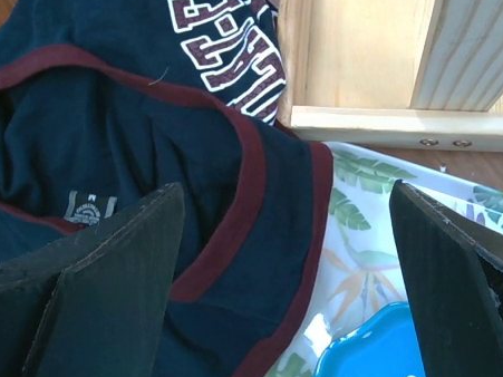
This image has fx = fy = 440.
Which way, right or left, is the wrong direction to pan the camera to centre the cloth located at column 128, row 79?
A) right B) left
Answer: A
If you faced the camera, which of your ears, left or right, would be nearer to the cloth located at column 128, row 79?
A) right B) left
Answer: A
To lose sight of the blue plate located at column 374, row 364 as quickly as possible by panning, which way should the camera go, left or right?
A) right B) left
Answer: B
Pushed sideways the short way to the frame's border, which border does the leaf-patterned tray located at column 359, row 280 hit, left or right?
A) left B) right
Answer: B
